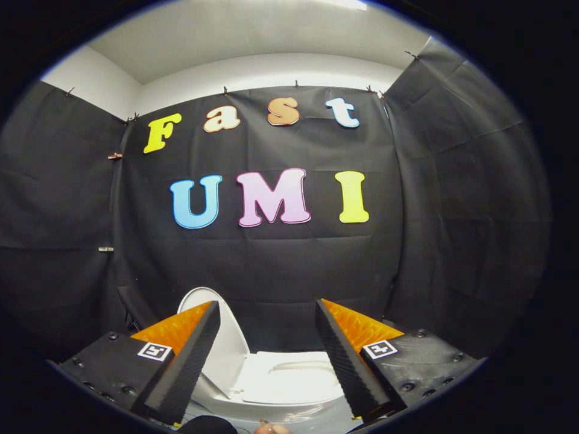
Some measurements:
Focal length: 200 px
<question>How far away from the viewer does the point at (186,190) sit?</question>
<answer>about 990 millimeters</answer>
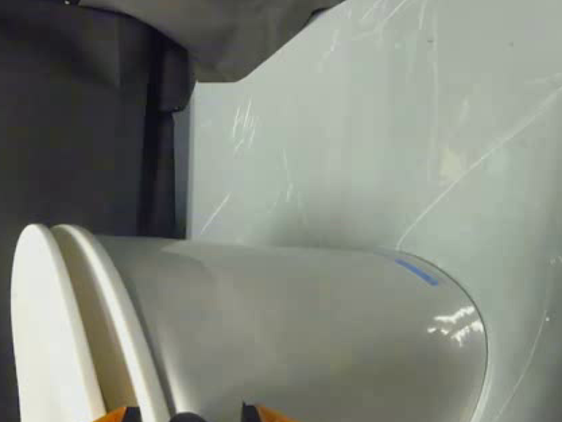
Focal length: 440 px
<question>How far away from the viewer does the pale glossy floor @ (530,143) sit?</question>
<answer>about 276 millimeters</answer>
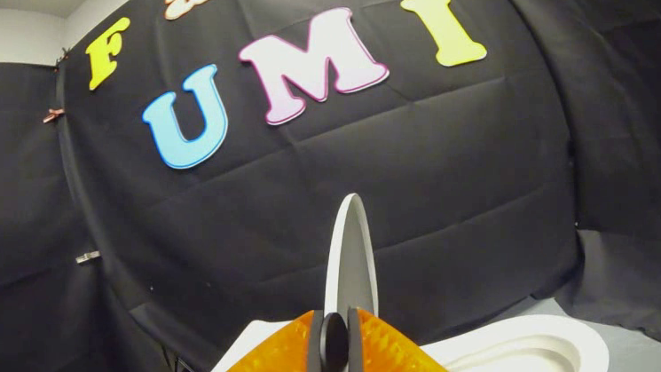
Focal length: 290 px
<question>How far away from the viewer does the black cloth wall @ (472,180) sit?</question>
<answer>about 707 millimeters</answer>
